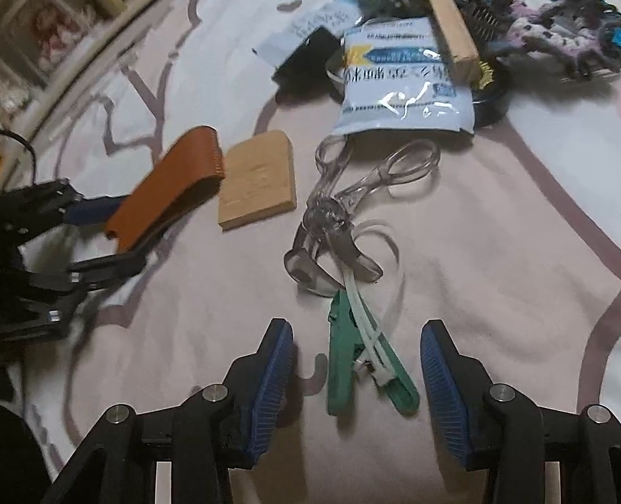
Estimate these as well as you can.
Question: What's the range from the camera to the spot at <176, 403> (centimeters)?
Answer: About 14.5 centimeters.

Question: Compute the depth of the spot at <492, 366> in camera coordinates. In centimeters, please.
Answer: That's 10.3 centimeters.

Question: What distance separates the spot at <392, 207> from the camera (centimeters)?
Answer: Maybe 14.4 centimeters.

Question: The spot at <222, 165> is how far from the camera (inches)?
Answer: Roughly 7.5 inches.

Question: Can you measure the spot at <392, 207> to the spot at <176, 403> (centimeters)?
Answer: Straight line: 13.7 centimeters.

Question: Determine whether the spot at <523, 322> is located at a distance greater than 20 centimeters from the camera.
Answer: no

